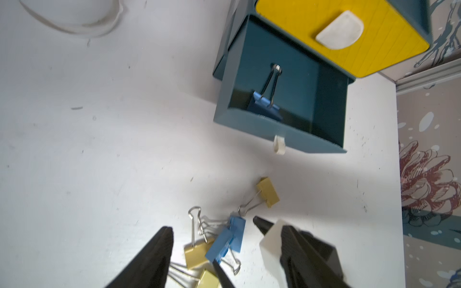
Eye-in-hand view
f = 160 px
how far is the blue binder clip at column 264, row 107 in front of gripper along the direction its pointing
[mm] approximately 166 mm
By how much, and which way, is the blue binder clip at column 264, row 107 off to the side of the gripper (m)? right: 0.053 m
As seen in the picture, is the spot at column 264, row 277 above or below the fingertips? below
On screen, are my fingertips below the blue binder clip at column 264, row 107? yes
